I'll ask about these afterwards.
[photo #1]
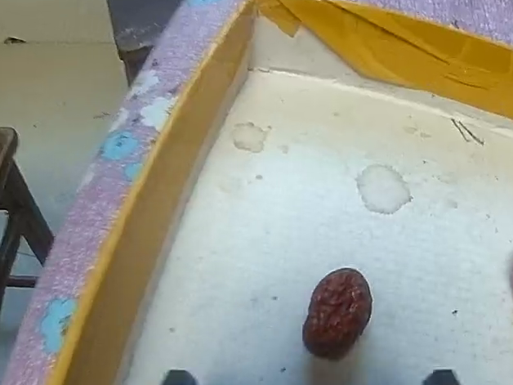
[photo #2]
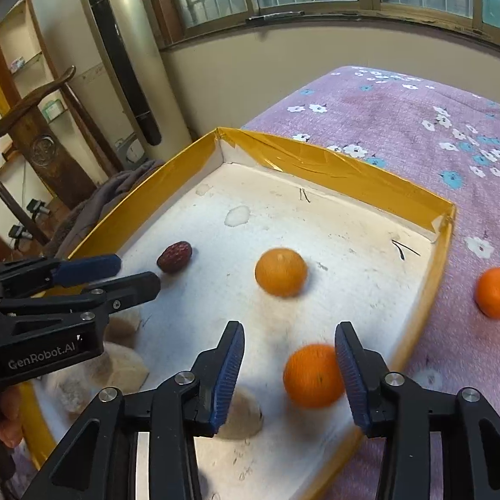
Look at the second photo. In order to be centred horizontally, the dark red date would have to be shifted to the right.
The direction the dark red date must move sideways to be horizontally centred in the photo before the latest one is left.
